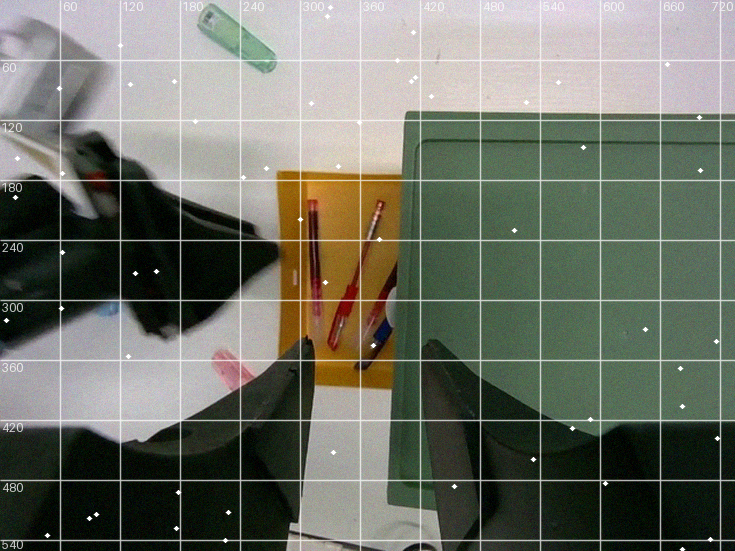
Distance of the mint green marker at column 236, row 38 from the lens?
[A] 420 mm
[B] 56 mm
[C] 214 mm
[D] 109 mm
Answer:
A
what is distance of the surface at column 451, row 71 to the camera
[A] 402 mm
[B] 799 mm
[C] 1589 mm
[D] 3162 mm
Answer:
A
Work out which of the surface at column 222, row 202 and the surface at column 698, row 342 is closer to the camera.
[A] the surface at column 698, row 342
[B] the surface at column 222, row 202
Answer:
A
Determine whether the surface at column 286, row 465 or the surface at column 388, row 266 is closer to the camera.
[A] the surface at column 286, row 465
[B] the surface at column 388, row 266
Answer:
A
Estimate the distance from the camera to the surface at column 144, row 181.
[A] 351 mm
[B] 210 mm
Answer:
B
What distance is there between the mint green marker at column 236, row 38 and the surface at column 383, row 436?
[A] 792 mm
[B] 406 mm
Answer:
B
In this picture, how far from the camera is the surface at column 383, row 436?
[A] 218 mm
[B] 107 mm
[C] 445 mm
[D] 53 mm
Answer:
C
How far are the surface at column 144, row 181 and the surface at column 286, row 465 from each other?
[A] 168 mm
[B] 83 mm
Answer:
A
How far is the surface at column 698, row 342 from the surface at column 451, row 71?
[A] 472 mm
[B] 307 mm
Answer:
B
